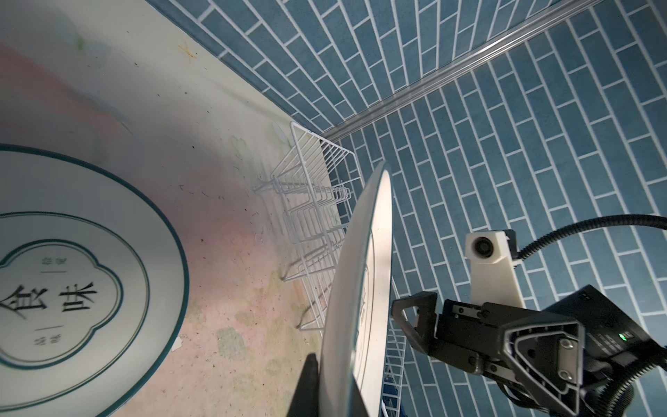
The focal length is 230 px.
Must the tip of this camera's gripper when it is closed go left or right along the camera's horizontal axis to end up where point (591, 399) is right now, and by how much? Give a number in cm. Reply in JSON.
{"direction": "right", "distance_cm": 18.0}

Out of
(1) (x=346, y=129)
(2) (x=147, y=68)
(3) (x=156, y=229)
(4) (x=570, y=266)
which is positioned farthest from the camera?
(1) (x=346, y=129)

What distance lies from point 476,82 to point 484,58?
0.180 feet

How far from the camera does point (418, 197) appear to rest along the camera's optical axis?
703 millimetres

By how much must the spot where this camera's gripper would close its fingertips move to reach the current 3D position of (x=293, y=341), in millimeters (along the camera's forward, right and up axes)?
(284, -49, -119)

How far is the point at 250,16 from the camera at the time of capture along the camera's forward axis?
0.388 metres

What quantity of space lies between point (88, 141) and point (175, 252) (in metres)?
0.116

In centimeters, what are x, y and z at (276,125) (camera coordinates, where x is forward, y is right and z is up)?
(52.3, -10.8, 21.3)

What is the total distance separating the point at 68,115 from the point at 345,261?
0.905ft

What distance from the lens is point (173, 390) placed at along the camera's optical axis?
21.3cm

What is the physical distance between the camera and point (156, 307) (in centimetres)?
21.7

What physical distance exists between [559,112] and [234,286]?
2.652ft

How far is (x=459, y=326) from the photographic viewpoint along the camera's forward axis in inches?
9.52

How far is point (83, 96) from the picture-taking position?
21.5 cm

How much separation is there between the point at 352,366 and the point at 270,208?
1.242 feet

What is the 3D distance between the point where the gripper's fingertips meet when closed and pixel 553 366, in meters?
0.179

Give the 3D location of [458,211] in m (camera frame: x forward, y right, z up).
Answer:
(0.659, 0.378, 0.042)

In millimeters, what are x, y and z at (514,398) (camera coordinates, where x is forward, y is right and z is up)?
(222, 182, -151)

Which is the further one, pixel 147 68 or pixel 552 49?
pixel 552 49

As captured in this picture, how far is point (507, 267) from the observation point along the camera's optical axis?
21.9 centimetres

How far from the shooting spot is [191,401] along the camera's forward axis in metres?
0.223

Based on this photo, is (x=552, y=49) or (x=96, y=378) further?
(x=552, y=49)

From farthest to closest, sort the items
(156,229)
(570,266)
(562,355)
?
1. (570,266)
2. (156,229)
3. (562,355)

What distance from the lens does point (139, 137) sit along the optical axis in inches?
9.80

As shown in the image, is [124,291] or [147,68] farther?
[147,68]

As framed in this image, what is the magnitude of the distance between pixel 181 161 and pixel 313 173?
38.0 cm

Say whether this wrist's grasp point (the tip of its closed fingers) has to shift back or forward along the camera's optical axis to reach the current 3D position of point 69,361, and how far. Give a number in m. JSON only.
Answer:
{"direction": "forward", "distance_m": 0.068}
